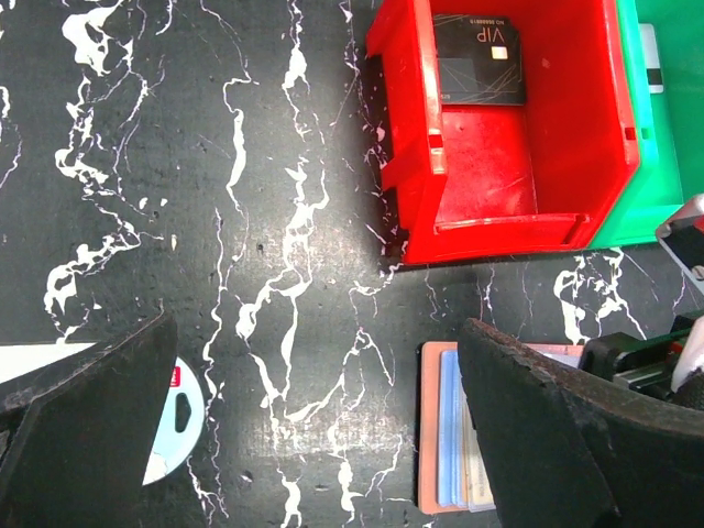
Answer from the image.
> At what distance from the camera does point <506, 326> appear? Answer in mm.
Depth: 322 millimetres.
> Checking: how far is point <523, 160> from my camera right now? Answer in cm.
Point <523, 160> sits about 33.3 centimetres away.
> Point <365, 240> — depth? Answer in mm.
I'd say 303 millimetres.
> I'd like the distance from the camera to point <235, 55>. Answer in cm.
Its depth is about 29.4 centimetres.
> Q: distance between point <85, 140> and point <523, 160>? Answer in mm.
280 millimetres or so.
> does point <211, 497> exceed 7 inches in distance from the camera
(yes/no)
Yes.
